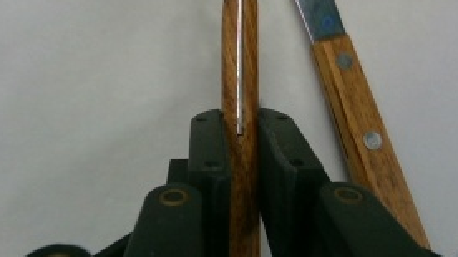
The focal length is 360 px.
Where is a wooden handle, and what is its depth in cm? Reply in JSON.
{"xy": [370, 160], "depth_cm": 11.4}
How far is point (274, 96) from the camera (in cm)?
12.6
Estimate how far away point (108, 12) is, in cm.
12.7
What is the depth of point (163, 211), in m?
0.063
